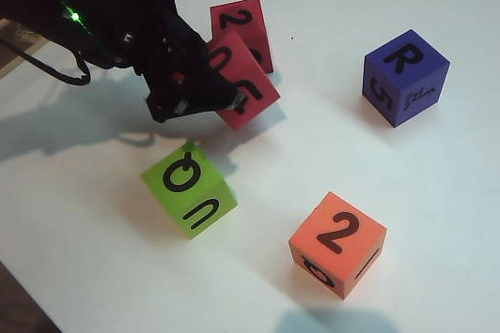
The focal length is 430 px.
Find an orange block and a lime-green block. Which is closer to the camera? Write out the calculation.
Orange block: pixel (335, 244), depth ≈ 30.1 cm
Lime-green block: pixel (185, 183), depth ≈ 33.9 cm
Depths: 30.1 < 33.9
Answer: orange block
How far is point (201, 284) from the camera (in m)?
0.353
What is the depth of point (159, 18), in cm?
28.3
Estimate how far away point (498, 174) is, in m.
0.362
